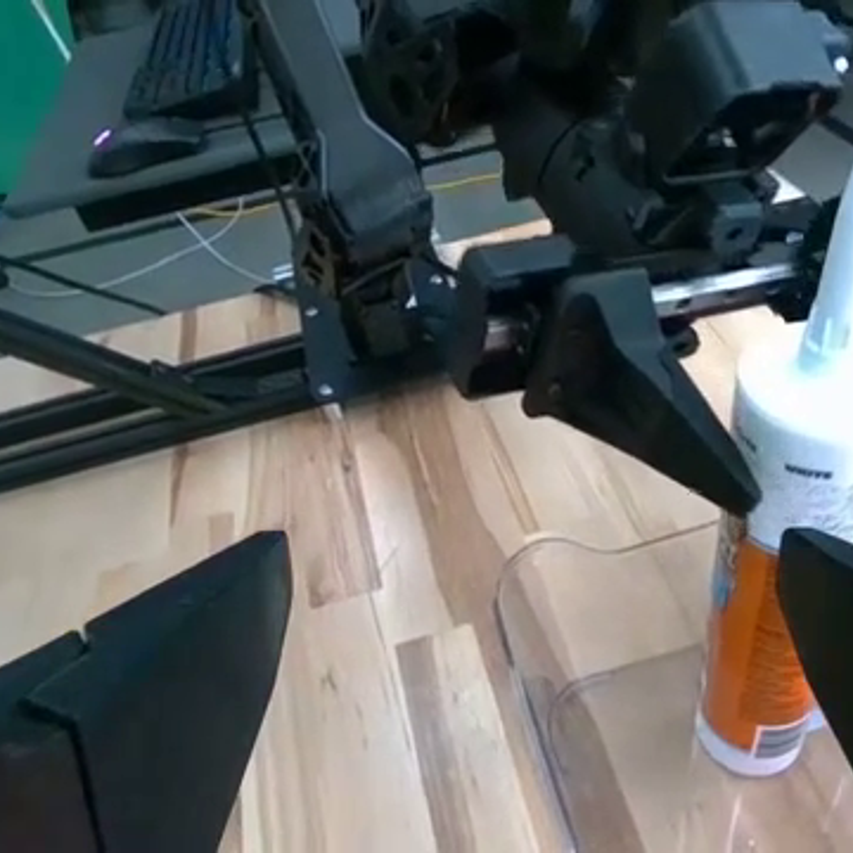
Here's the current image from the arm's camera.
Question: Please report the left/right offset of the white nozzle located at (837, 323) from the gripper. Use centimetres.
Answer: 8.2 cm to the right

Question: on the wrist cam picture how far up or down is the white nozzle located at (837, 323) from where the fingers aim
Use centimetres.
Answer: 1.2 cm up

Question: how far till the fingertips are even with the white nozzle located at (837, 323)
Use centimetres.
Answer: 9.6 cm

